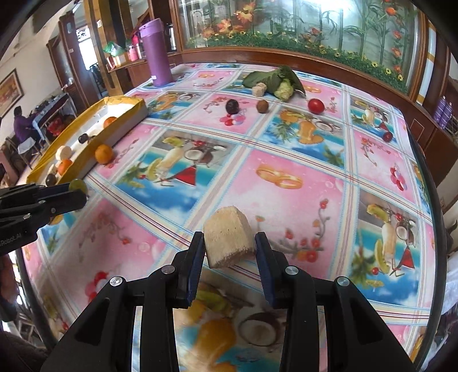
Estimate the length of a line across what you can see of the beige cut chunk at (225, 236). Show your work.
Actual size: about 3.1 cm
Edge pixels: (204, 240), (253, 232)
Apparent size = sqrt((253 - 204)^2 + (240 - 232)^2) = 50 px
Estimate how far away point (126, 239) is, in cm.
15.7
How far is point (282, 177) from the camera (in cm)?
19.0
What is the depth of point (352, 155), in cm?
20.8
